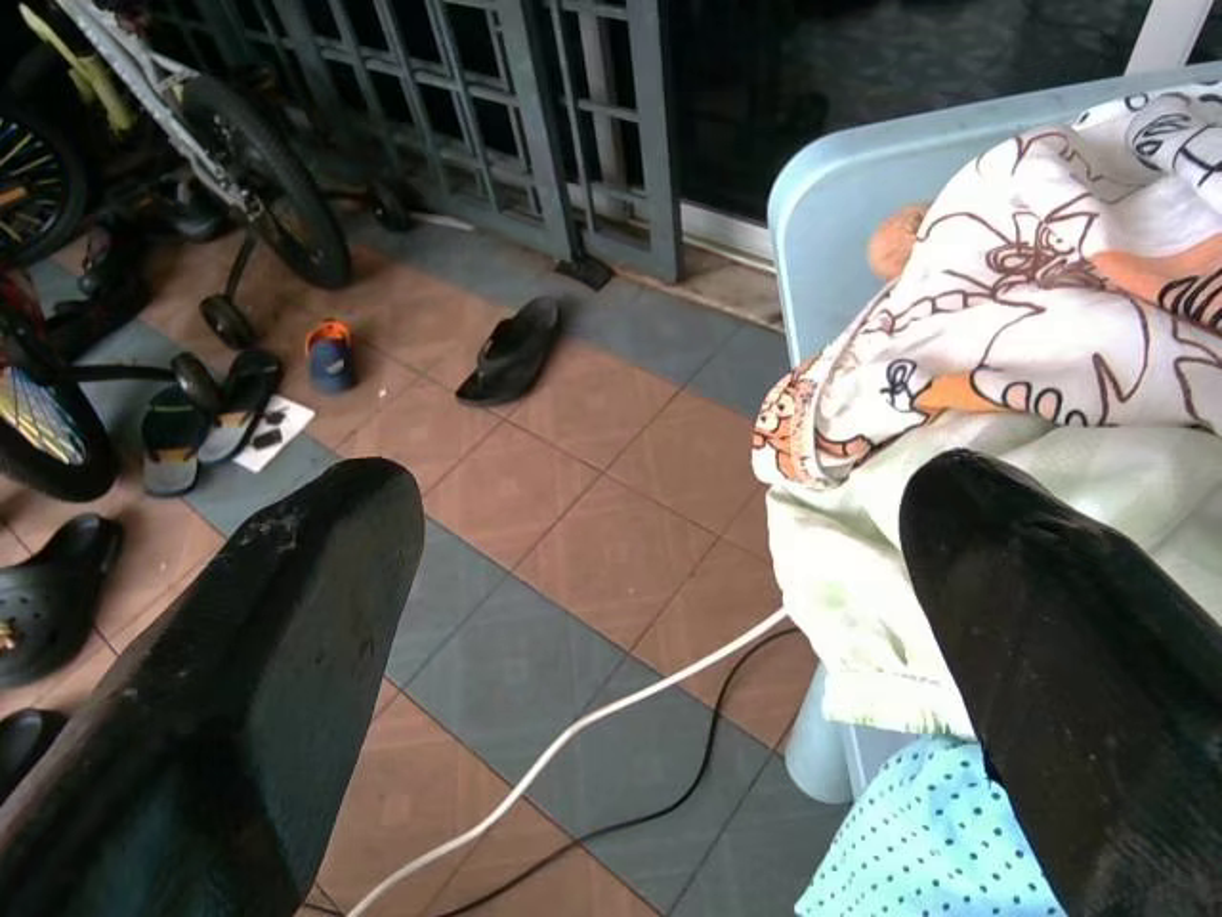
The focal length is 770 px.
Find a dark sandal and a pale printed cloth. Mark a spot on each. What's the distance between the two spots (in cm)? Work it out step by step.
Dark sandal: pixel (516, 352), depth ≈ 116.7 cm
Pale printed cloth: pixel (1054, 297), depth ≈ 19.6 cm
Gap across the image ≈ 29.1 cm
Depth gap = 116.7 - 19.6 = 97.1 cm
Total distance = √(gap across the image² + depth gap²) = √(29.1² + 97.1²) = 101.4 cm
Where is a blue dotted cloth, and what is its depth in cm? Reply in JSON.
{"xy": [930, 845], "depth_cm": 22.4}
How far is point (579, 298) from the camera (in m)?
1.279
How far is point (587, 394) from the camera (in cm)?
115.5
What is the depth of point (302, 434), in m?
1.196
